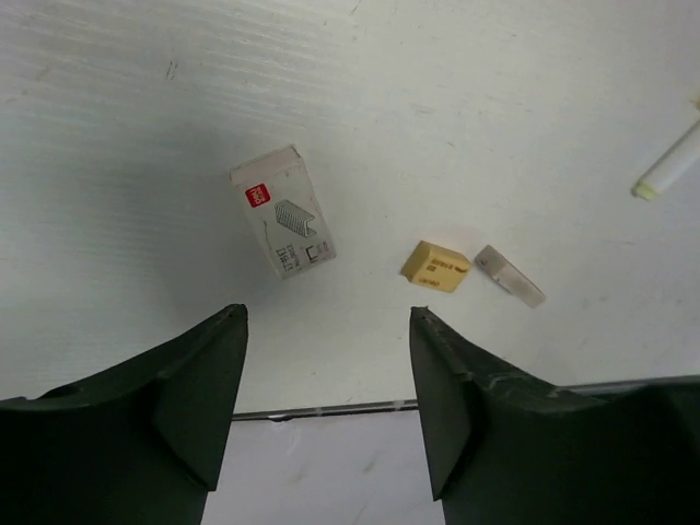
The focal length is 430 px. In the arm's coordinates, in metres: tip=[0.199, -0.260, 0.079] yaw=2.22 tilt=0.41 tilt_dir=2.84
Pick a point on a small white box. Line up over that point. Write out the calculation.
Small white box: pixel (273, 183)
Where the gripper would land: (290, 236)
Gap right in the image ≈ -0.004 m
Gap up in the image ≈ 0.026 m
Image right, in the arm's axes = (cos(yaw), sin(yaw)) = (cos(2.22), sin(2.22)) = (-0.605, 0.797)
Image up, in the arm's axes = (-sin(yaw), cos(yaw)) = (-0.797, -0.605)
Move = gap right × image right + gap up × image up = -0.004 × (-0.605, 0.797) + 0.026 × (-0.797, -0.605) = (-0.018, -0.019) m
Goal = tip + move = (0.199, -0.260) + (-0.018, -0.019) = (0.181, -0.279) m
Distance to move = √((-0.018)² + (-0.019)²) = 0.026 m
Already lined up (within 0.02 m)? 0.026 ≥ 0.02, so no
